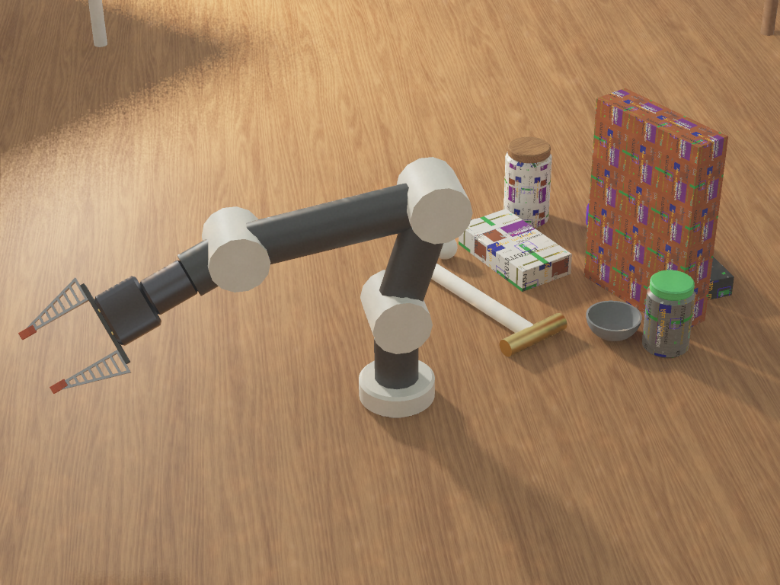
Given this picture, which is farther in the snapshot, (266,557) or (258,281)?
(258,281)

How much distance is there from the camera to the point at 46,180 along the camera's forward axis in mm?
2538

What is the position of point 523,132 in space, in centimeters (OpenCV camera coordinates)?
(25.0, -30.0, 267.6)

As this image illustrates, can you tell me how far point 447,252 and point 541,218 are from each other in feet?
0.635

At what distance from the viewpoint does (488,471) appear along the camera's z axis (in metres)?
1.850

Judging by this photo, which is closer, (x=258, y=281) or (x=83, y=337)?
(x=258, y=281)

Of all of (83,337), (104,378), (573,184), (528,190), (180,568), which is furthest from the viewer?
(573,184)

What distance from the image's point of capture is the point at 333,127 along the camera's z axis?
2.703 meters

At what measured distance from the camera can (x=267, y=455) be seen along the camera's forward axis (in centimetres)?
188.3

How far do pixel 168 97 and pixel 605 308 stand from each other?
1.109 m

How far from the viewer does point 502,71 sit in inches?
114.47

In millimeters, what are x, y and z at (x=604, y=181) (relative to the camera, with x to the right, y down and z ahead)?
(319, -165, 2128)

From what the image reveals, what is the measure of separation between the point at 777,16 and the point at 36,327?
1952 millimetres

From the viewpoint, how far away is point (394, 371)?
6.327 feet

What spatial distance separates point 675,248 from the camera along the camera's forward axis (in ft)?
6.727

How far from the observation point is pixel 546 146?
2.321 meters

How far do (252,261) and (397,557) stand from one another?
0.422 m
